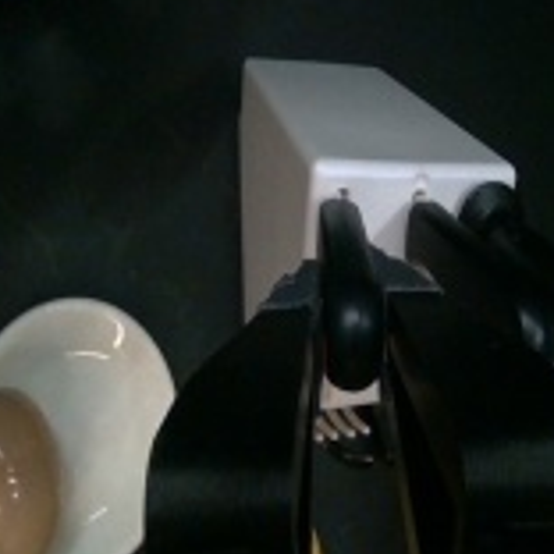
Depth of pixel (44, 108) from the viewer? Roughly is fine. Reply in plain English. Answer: From where the picture was taken, pixel (44, 108) is about 29 cm away.
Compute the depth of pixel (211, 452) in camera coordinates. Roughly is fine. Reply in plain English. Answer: Looking through the camera, pixel (211, 452) is about 8 cm away.
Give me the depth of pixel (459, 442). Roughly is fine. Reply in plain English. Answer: Seen from the camera, pixel (459, 442) lies at a depth of 7 cm.
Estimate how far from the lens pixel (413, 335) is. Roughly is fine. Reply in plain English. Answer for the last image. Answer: Pixel (413, 335) is at a depth of 10 cm.
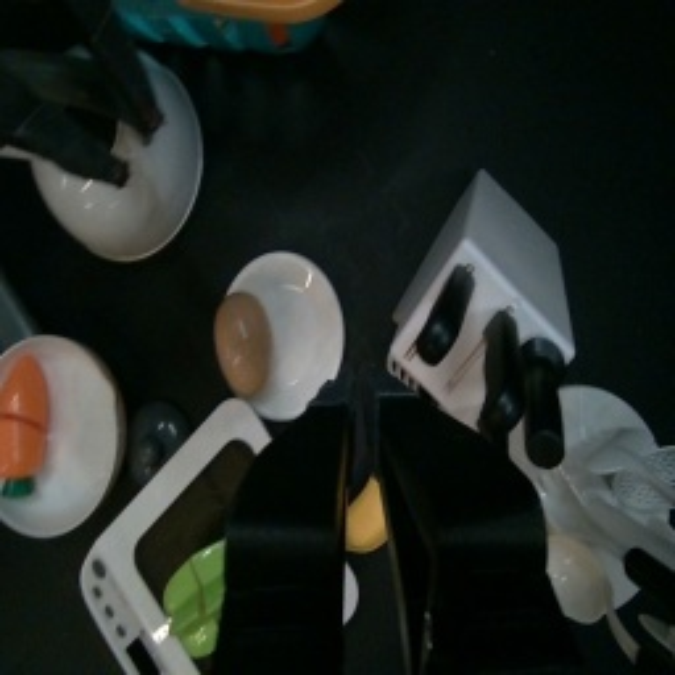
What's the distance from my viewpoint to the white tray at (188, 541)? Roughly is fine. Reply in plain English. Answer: From the viewpoint of this photo, the white tray at (188, 541) is 31 cm away.
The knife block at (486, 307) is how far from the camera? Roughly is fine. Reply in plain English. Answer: The photo places the knife block at (486, 307) at a depth of 21 cm.
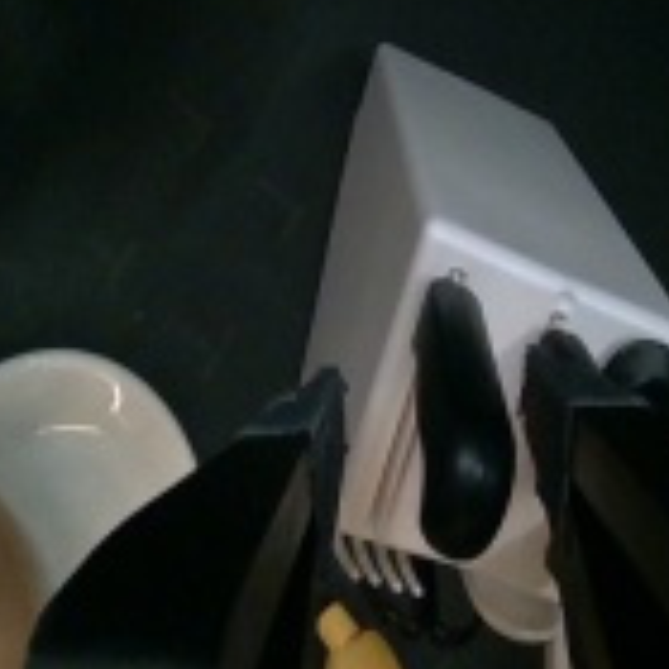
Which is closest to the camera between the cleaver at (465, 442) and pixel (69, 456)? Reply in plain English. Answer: Between the cleaver at (465, 442) and pixel (69, 456), the one closer to the camera is the cleaver at (465, 442).
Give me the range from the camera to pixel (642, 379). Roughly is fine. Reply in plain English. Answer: In camera coordinates, pixel (642, 379) has a depth of 16 cm.
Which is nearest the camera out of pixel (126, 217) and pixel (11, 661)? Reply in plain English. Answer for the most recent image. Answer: Comparing how far pixel (126, 217) and pixel (11, 661) are from the camera, the nearer is pixel (11, 661).
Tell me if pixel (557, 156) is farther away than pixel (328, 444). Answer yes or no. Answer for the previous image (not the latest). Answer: Yes
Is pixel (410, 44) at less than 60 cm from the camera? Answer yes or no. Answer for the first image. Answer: Yes
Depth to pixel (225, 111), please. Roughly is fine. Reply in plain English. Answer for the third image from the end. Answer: The range from the camera to pixel (225, 111) is 31 cm.
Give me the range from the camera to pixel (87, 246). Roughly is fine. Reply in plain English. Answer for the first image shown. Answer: The range from the camera to pixel (87, 246) is 29 cm.
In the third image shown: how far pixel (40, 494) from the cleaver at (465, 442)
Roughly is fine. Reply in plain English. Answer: The real-world distance between pixel (40, 494) and the cleaver at (465, 442) is approximately 18 cm.
